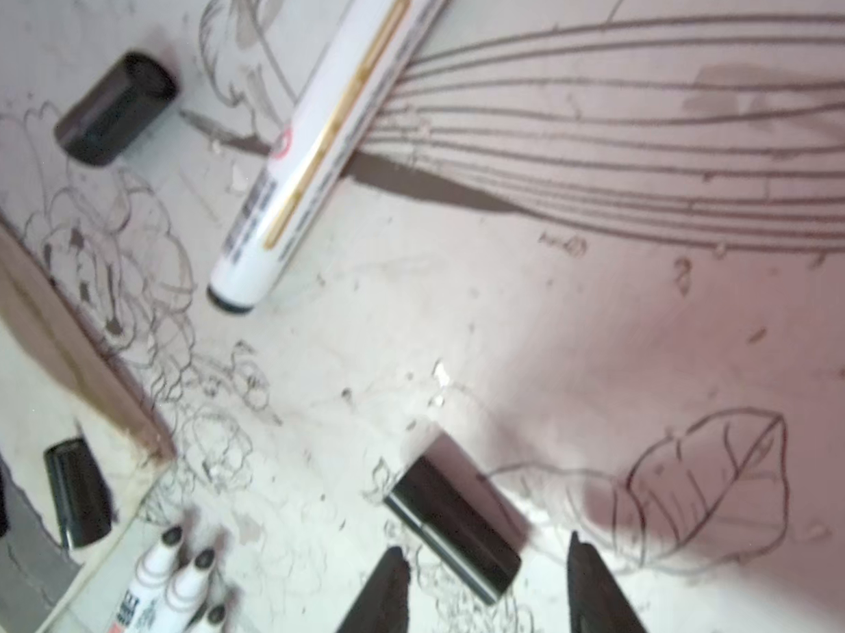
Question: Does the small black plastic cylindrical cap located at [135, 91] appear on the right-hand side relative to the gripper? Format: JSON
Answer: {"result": false}

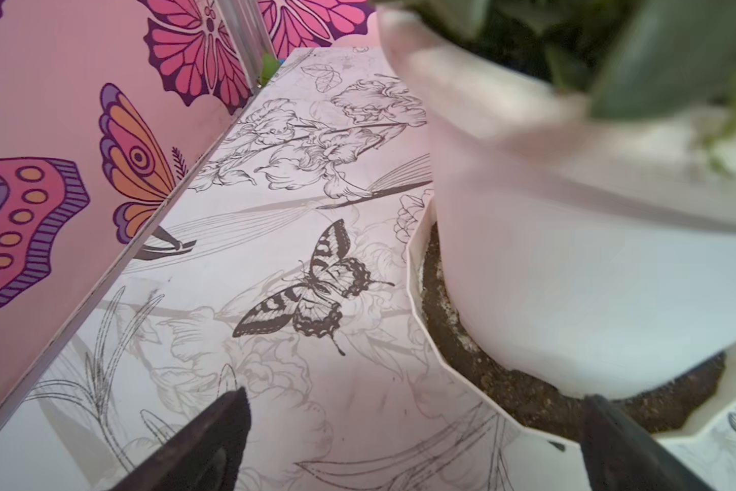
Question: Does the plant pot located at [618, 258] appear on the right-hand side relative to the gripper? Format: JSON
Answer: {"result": true}

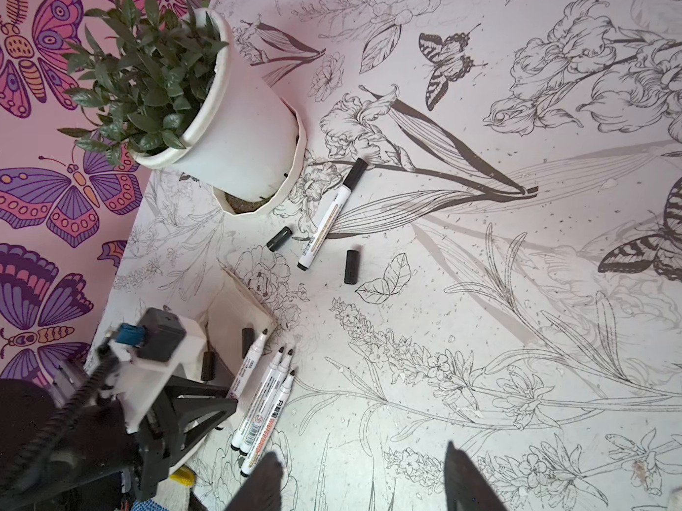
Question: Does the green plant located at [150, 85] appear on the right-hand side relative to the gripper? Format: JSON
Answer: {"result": false}

